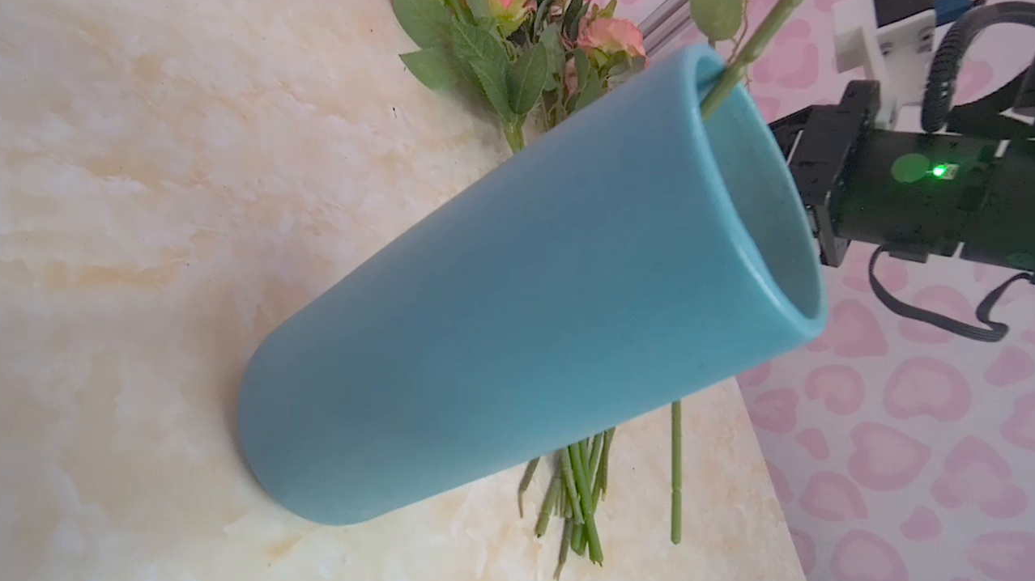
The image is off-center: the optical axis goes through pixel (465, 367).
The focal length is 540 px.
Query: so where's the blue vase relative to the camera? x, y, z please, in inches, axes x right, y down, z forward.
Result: (1.4, -0.8, 4.8)
